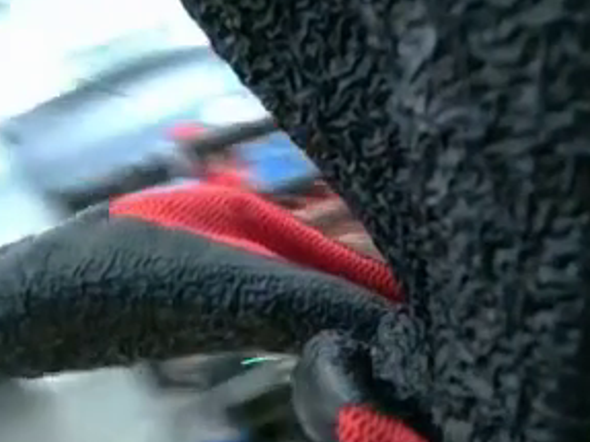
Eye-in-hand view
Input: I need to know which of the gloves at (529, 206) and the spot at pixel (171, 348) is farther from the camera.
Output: the spot at pixel (171, 348)
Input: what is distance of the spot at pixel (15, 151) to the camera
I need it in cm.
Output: 392 centimeters
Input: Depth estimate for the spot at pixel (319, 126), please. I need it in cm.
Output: 8 centimeters
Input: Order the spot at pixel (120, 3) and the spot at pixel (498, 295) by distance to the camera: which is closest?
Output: the spot at pixel (498, 295)
